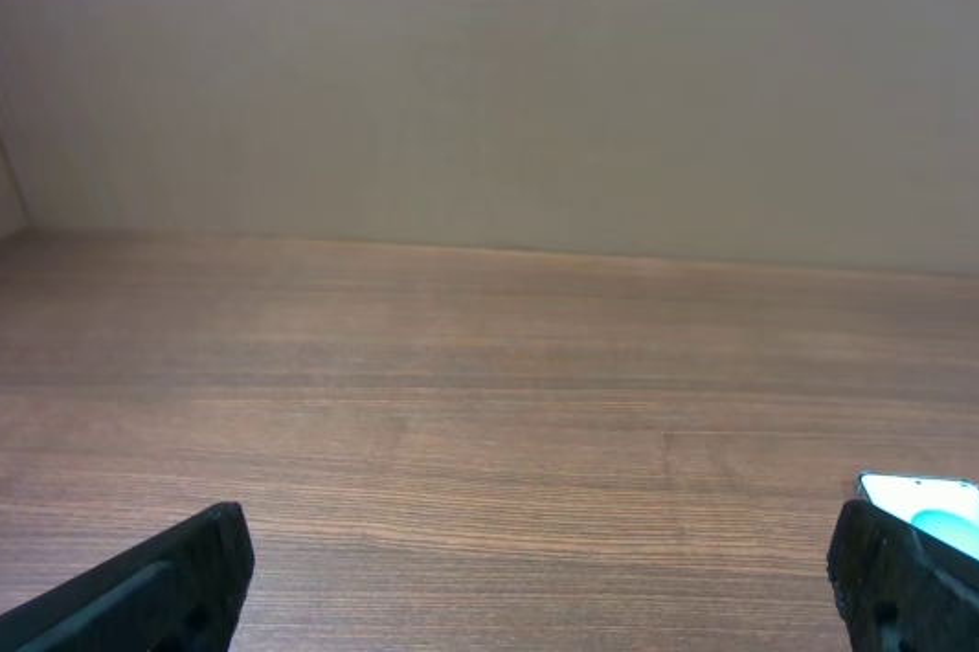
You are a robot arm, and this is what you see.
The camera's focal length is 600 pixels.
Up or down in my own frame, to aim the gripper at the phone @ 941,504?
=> It's down.
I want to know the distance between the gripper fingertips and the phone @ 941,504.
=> 335 mm away.
